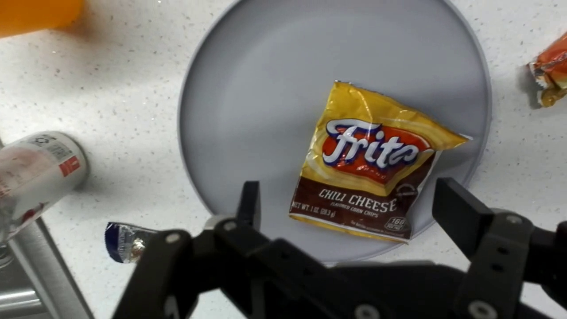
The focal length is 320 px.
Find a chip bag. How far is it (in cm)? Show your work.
Location: (363, 163)
Edge pixels: (353, 234), (403, 105)
Apparent size = sqrt((403 - 353)^2 + (234 - 105)^2) = 138 px
Real size ≈ 13.0 cm
Depth = focal length * real size / apparent size = 320 * 13.0 / 138 = 30.1 cm
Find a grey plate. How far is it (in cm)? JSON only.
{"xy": [248, 110], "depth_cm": 28.0}
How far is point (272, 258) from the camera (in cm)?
9.0
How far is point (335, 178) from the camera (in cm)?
29.2
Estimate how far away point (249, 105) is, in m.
0.278
